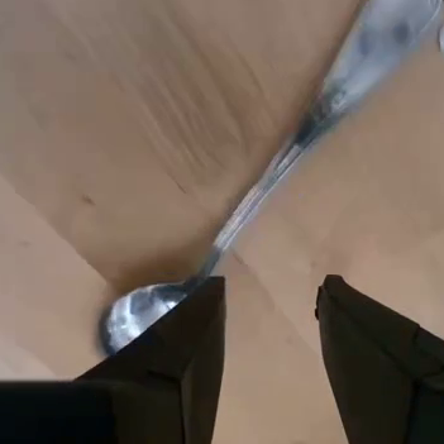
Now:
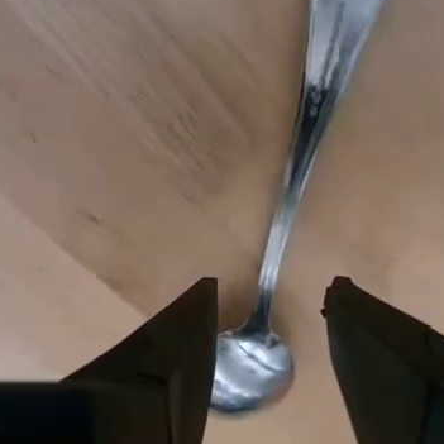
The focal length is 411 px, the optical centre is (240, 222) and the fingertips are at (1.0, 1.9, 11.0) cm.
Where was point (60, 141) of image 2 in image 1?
[65, 122]
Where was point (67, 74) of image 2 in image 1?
[84, 59]
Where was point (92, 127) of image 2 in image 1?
[101, 112]
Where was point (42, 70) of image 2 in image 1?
[60, 53]
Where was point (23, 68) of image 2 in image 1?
[41, 49]
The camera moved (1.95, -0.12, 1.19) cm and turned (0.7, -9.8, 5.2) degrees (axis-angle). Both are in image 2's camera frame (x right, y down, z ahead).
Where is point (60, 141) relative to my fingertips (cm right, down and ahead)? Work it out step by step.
Same point in image 1: (65, 122)
Lens distortion: small
Without the rotation = (65, 122) rotated by (-0.7, 9.8, -5.2) degrees = (136, 145)
Parallax in x = 136 - 60 = 76 px
Pixels from centre = 136 - 240 = -104 px
Depth = (focal length * move right - pixels from centre * move ahead) / parallax = (411 * 1.95 - (-104) * 1.19) / 76 = (801.45 - (-123.76)) / 76 = 925.21 / 76 = 12.2 cm
Right of the camera = (x - centre x) * depth / focal length = (60 - 240) * 12.2 / 411 = -5.3 cm
Down from the camera = (y - centre y) * depth / focal length = (141 - 222) * 12.2 / 411 = -2.4 cm
From the fingertips = (right, down, depth) - fingertips = (-5.3, -2.4, 12.2) - (1.0, 1.9, 11.0) = (-6.3, -4.3, 1.2) cm
Between the fingers? no
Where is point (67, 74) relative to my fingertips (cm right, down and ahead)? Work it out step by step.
Same point in image 1: (84, 59)
Lens distortion: small
Without the rotation = (84, 59) rotated by (-0.7, 9.8, -5.2) degrees = (148, 84)
Parallax in x = 148 - 67 = 81 px
Pixels from centre = 148 - 240 = -92 px
Depth = (focal length * move right - pixels from centre * move ahead) / parallax = (411 * 1.95 - (-92) * 1.19) / 81 = (801.45 - (-109.48)) / 81 = 910.93 / 81 = 11.2 cm
Right of the camera = (x - centre x) * depth / focal length = (67 - 240) * 11.2 / 411 = -4.7 cm
Down from the camera = (y - centre y) * depth / focal length = (74 - 222) * 11.2 / 411 = -4.0 cm
From the fingertips = (right, down, depth) - fingertips = (-4.7, -4.0, 11.2) - (1.0, 1.9, 11.0) = (-5.7, -5.9, 0.2) cm
Between the fingers? no
